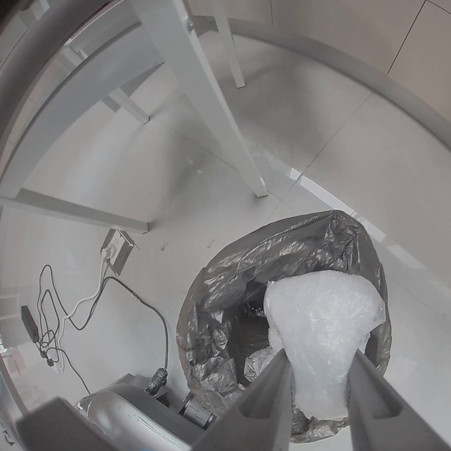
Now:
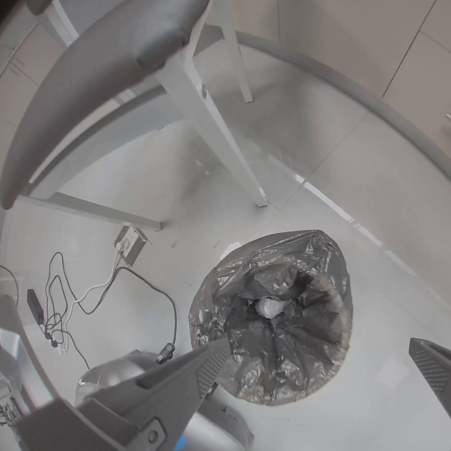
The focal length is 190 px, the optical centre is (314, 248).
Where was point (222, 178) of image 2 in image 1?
[214, 169]
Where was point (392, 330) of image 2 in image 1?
[414, 328]
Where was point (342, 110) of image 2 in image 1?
[342, 91]
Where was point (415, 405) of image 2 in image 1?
[440, 405]
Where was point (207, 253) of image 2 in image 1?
[201, 255]
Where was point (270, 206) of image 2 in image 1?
[270, 196]
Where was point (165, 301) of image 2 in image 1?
[154, 317]
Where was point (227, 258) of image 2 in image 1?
[220, 254]
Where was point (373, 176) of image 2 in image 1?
[382, 158]
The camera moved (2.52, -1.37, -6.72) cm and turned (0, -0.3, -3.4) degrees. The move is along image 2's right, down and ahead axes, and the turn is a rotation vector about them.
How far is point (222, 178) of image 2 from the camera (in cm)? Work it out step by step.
Match in image 1: (214, 169)
Lens distortion: too large to triangulate
Depth ~ 49.2 cm
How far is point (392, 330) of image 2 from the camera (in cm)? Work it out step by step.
Match in image 1: (414, 328)
Lens distortion: too large to triangulate
Depth ~ 51.3 cm
